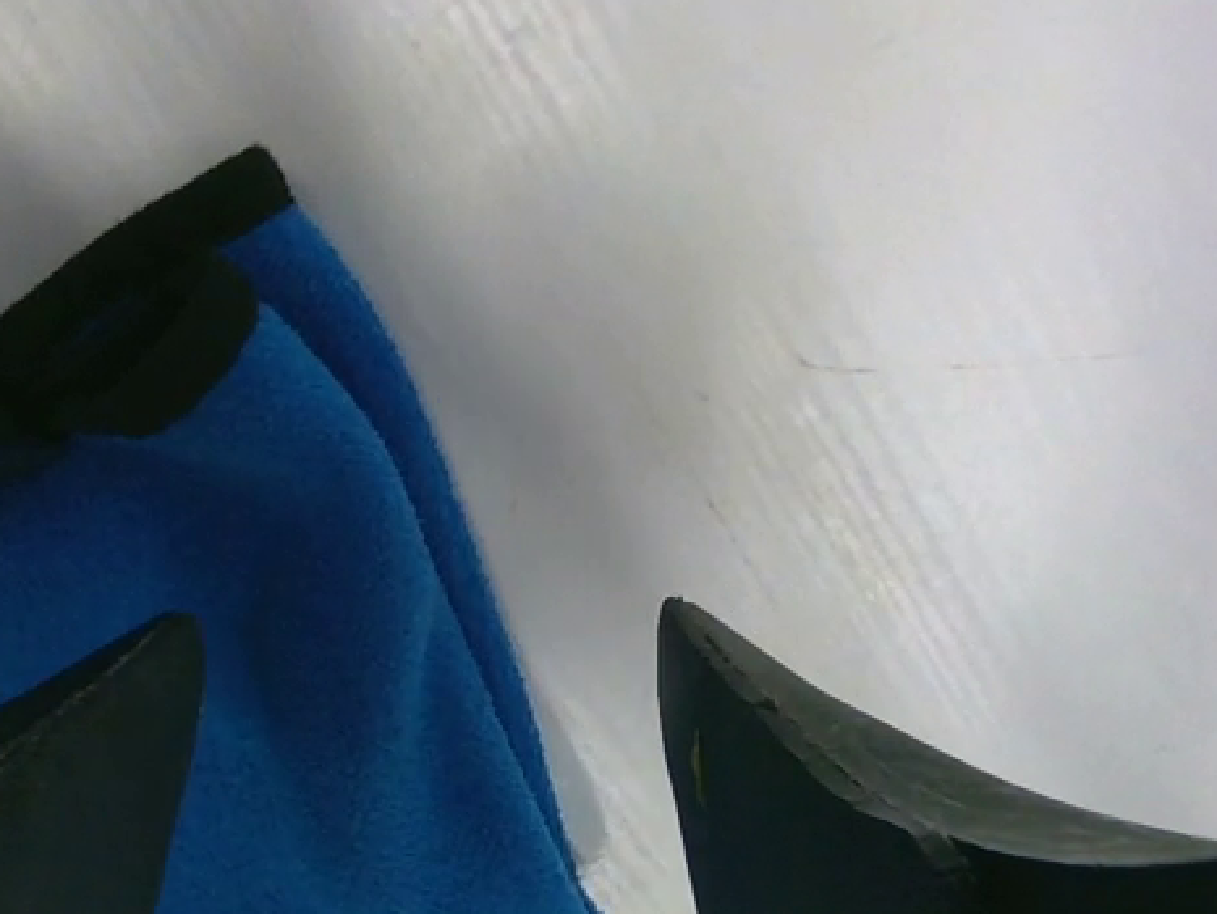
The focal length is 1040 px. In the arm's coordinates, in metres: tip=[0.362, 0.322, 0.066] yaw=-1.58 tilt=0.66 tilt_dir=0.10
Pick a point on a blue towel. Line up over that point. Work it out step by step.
Blue towel: at (372, 865)
Going straight down, the gripper lands at: (435, 603)
Gap right in the image: about -0.012 m
Gap up in the image: about -0.047 m
Image right, in the arm's axes = (cos(yaw), sin(yaw)) = (cos(-1.58), sin(-1.58)) = (-0.009, -1.000)
Image up, in the arm's axes = (-sin(yaw), cos(yaw)) = (1.000, -0.009)
Move = gap right * image right + gap up * image up = -0.012 * (-0.009, -1.000) + (-0.047) * (1.000, -0.009) = (-0.047, 0.012) m
Target = tip + move = (0.362, 0.322) + (-0.047, 0.012) = (0.315, 0.334) m
Distance to move = sqrt((-0.047)^2 + 0.012^2) = 0.049 m
Lined up already (within 0.02 m)? 0.049 >= 0.02, so no
